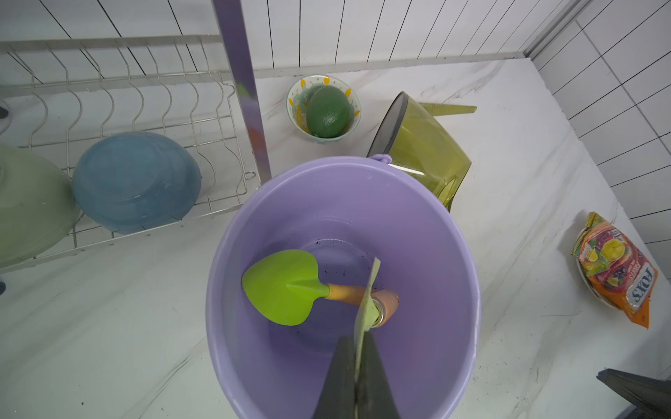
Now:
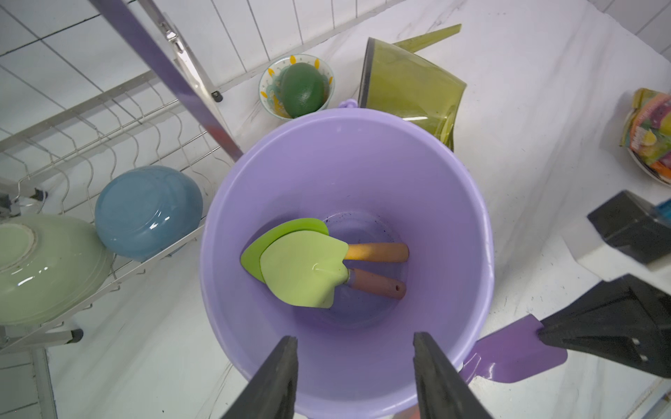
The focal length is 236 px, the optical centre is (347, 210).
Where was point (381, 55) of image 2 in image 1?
[409, 110]
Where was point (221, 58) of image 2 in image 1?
[256, 48]
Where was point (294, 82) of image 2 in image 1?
[324, 103]
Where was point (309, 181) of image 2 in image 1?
[320, 208]
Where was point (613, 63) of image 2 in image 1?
[579, 182]
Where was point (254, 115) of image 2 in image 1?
[272, 114]
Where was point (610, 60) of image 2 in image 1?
[577, 179]
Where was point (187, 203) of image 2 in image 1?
[185, 186]
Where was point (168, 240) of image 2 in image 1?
[153, 219]
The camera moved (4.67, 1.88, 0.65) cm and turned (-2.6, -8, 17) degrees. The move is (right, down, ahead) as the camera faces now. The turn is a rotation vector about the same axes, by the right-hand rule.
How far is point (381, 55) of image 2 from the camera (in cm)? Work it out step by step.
Match in image 1: (409, 110)
Lens distortion: small, but non-square pixels can throw off triangulation
Estimated depth ≈ 30.1 cm
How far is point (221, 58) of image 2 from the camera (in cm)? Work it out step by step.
Match in image 1: (256, 48)
Lens distortion: small, but non-square pixels can throw off triangulation
Estimated depth ≈ 40.8 cm
